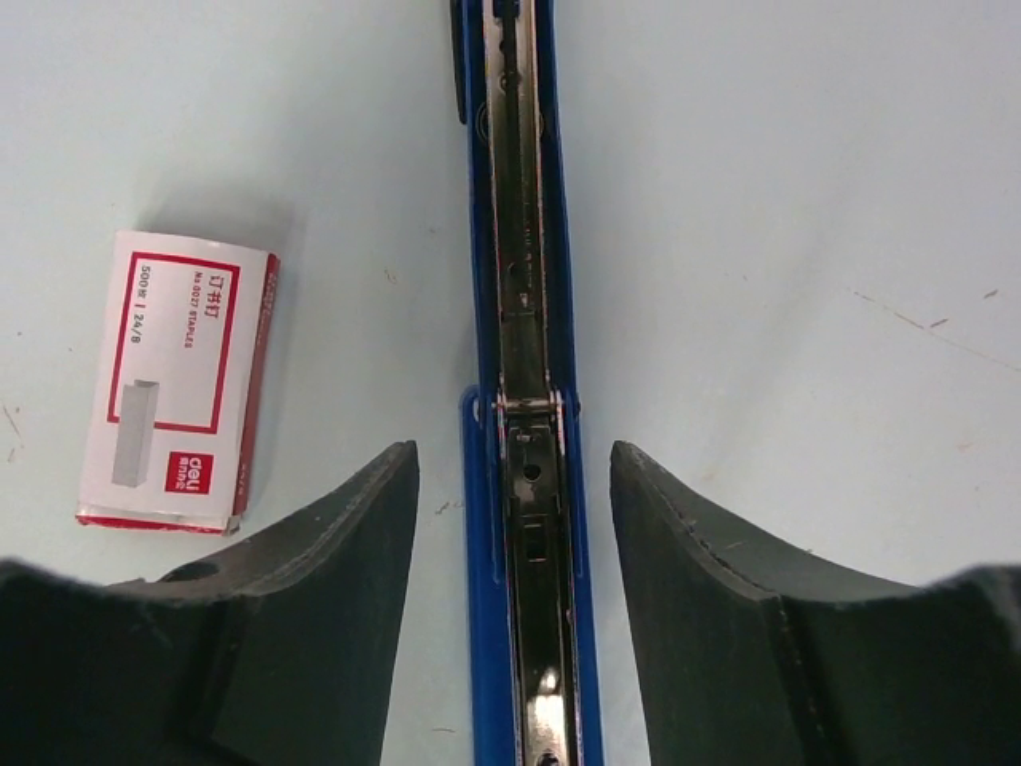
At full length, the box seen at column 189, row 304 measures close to 73 mm.
